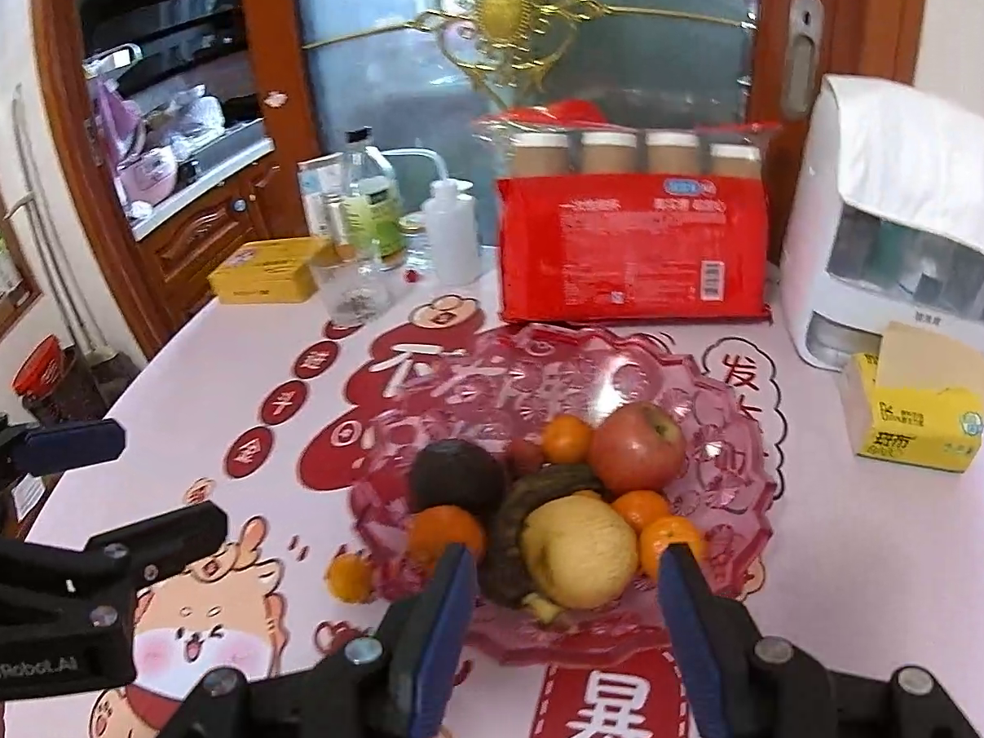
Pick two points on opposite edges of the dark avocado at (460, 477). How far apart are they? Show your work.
Actual span ≈ 6.4 cm
Edges: (410, 473), (505, 482)
Span in the image = √((505 − 410)² + (482 − 473)²) = 95 px
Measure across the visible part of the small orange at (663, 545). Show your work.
Actual span ≈ 3.7 cm
Edges: (640, 551), (702, 537)
Span in the image = √((702 − 640)² + (551 − 537)²) = 64 px
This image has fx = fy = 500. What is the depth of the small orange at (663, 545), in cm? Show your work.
Depth = focal length × actual span / span in the image = 500 × 3.7 / 64 = 28.9 cm
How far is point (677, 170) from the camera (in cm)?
43.4
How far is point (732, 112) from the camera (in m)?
0.485
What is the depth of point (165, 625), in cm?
28.3
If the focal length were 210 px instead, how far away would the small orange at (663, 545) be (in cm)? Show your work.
Depth = focal length × actual span / span in the image = 210 × 3.7 / 64 = 12.1 cm
